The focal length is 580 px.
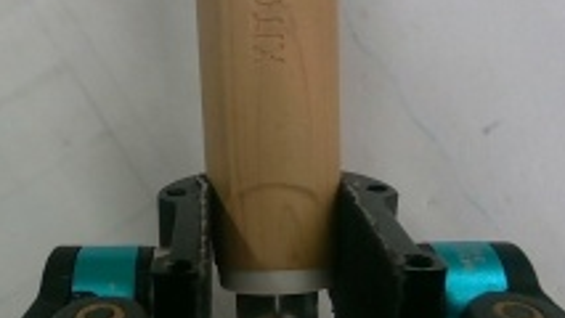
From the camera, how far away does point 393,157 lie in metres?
0.131

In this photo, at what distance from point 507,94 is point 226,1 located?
0.233ft

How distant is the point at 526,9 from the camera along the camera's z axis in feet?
0.461

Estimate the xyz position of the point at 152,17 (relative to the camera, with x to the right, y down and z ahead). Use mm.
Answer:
(-30, -33, 133)

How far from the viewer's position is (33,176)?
12.3 centimetres

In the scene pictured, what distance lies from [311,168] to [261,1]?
0.029 m

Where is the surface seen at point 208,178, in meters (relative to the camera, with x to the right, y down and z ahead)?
(-0.014, 0.004, 0.109)

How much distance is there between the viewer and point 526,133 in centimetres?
13.4

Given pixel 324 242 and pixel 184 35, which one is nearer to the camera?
pixel 324 242

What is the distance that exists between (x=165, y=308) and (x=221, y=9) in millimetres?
51

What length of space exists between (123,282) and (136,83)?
2.45 inches

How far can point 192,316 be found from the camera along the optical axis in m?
0.074

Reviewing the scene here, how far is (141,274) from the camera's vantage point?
0.260 ft

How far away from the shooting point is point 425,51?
0.448 ft

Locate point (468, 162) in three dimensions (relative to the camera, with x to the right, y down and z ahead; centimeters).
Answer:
(4.0, 0.1, 13.2)

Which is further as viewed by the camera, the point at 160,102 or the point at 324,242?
the point at 160,102

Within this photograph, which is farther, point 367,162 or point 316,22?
point 367,162

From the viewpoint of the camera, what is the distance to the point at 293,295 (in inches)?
3.90

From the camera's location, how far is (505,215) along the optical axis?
0.130 meters

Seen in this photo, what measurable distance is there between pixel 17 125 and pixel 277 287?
71 mm

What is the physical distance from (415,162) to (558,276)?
0.038m
